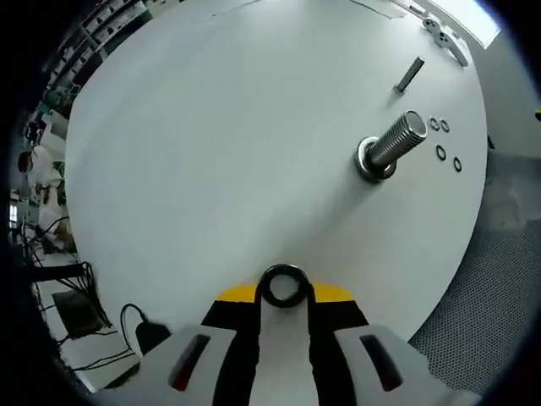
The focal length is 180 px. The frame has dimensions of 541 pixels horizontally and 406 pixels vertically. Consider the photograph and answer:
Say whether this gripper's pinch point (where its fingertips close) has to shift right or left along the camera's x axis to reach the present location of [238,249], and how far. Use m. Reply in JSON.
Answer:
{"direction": "left", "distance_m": 0.030}

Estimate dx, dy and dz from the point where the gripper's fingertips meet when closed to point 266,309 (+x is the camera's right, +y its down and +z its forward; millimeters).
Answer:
(-9, 31, 1)

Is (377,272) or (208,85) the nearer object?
(377,272)

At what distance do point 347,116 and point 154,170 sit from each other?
0.193m

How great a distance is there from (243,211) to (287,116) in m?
0.091

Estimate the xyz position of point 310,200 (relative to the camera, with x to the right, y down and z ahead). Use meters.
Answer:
(0.022, -0.005, 0.134)

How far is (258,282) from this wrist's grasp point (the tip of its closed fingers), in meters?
0.018

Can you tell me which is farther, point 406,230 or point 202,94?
point 202,94

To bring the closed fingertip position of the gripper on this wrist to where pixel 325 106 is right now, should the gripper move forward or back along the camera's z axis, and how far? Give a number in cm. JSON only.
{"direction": "forward", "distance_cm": 2.0}

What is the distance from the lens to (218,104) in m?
0.148

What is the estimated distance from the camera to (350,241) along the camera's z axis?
0.129 metres

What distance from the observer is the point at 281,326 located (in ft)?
0.402

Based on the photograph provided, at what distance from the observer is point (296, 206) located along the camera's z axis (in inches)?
5.27

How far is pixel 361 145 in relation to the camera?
0.124 m

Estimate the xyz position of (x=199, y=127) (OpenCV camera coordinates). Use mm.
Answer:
(-79, -75, 146)

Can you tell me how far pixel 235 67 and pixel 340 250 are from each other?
0.219 metres

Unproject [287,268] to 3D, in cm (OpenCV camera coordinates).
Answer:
(0.4, 4.5, 12.4)

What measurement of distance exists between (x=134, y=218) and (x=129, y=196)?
1.04 inches

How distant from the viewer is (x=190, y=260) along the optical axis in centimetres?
13.1

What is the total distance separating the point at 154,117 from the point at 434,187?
0.318 meters

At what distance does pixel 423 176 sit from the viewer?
13.4 cm

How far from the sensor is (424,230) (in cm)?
12.8

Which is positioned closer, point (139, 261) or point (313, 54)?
point (139, 261)

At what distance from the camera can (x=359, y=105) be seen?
5.66 inches

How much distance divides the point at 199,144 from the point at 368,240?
167mm
